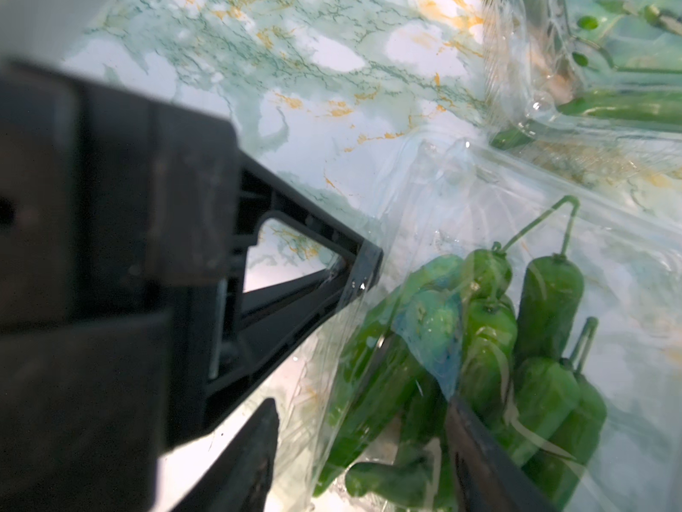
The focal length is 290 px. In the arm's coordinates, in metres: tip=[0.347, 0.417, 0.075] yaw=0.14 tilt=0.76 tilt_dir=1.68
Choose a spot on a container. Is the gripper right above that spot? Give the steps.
Container: pixel (663, 281)
Going straight down, the gripper lands at: (353, 399)
Gap right in the picture ≈ 0.186 m
Gap up in the picture ≈ 0.055 m
Picture right, in the arm's axes = (cos(yaw), sin(yaw)) = (cos(0.14), sin(0.14)) = (0.990, 0.140)
Picture up, in the arm's axes = (-sin(yaw), cos(yaw)) = (-0.140, 0.990)
Move = gap right × picture right + gap up × picture up = 0.186 × (0.990, 0.140) + 0.055 × (-0.140, 0.990) = (0.176, 0.080) m
Target = tip + move = (0.347, 0.417) + (0.176, 0.080) = (0.523, 0.497) m
Length of the move = √(0.176² + 0.080²) = 0.193 m
Lined up (within 0.02 m)? 0.193 ≥ 0.02, so no
